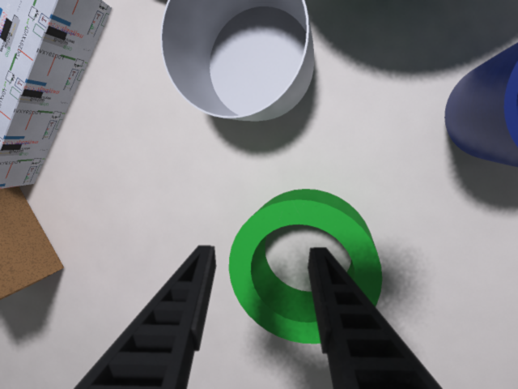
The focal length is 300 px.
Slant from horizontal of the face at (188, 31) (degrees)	89
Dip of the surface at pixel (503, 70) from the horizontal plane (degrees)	89
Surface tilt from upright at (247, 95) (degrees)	90
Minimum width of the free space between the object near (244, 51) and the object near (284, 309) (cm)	6.0
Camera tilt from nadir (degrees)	18
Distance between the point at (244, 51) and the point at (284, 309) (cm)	20.8
